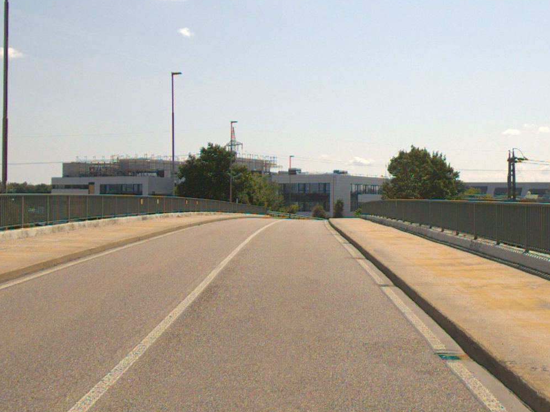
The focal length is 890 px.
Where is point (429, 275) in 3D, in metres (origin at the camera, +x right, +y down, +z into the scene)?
(2.56, 1.10, 14.75)

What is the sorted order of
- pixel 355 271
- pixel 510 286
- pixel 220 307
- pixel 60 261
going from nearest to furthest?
pixel 220 307 → pixel 510 286 → pixel 355 271 → pixel 60 261

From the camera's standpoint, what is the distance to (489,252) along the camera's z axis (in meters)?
19.3

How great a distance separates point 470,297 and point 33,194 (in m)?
17.1

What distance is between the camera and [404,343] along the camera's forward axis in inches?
359

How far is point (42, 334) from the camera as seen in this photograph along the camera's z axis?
9.46 metres

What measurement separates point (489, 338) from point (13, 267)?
9.48m

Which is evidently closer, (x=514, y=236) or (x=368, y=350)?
(x=368, y=350)

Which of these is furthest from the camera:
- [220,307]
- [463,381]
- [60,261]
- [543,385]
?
[60,261]

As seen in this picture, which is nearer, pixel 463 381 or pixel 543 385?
pixel 543 385

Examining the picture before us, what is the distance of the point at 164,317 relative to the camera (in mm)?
10707

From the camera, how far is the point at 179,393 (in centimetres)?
685

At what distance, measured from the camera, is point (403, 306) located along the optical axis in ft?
39.4

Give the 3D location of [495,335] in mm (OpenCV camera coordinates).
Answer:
(2146, 1199, 8594)

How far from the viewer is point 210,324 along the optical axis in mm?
10342

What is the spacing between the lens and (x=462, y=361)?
8.15m

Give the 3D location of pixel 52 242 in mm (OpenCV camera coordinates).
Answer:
(-5425, 854, 22361)

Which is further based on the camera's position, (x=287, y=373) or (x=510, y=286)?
(x=510, y=286)

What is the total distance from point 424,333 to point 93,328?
359 centimetres

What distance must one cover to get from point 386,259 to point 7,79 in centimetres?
1199

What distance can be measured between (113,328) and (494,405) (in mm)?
4879

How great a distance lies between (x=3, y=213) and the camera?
23333 mm

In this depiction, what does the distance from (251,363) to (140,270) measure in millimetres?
8854
